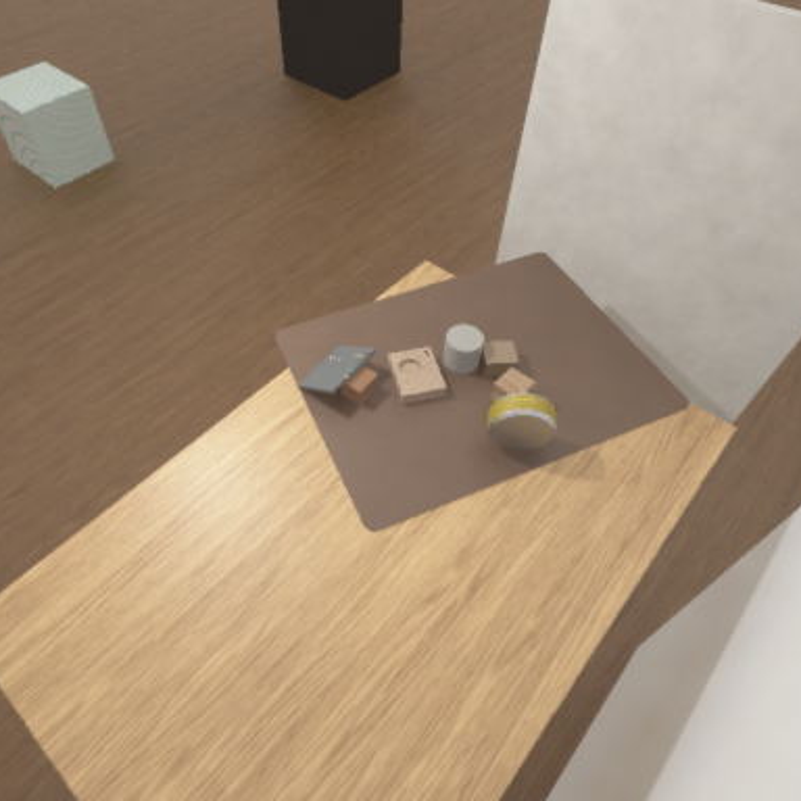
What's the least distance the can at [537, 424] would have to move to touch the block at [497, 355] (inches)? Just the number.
3.7

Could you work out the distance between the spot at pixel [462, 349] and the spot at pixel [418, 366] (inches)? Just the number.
2.7

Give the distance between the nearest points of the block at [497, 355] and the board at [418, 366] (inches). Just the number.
2.6

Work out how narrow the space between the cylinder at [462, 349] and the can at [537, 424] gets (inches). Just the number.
4.0

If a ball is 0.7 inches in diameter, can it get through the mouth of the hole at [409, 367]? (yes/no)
yes

